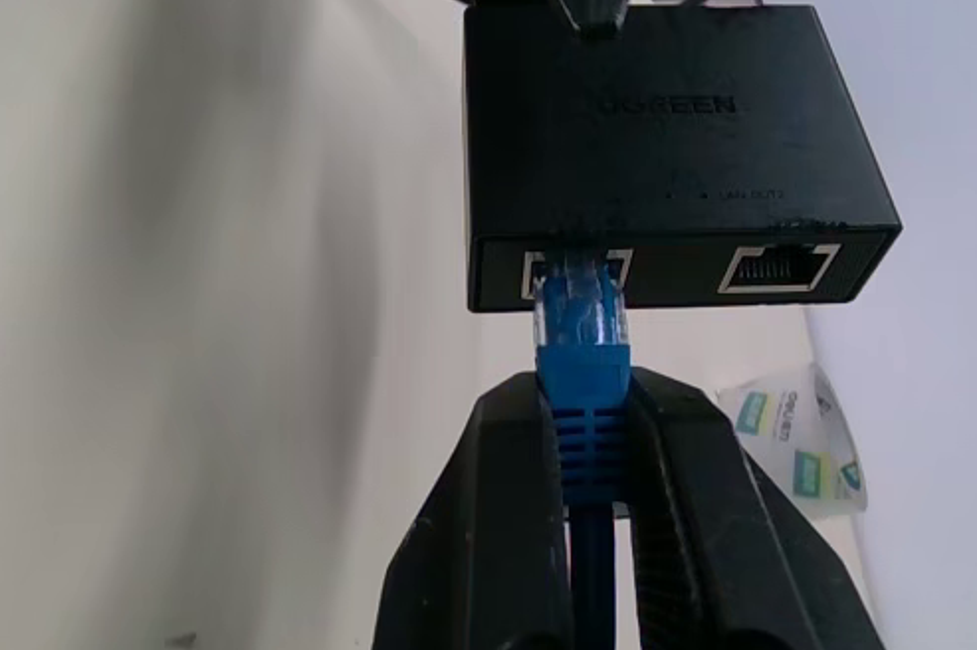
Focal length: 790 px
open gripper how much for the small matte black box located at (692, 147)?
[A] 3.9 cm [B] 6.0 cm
[B]
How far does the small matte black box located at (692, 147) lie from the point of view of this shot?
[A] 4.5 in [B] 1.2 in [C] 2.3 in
[A]
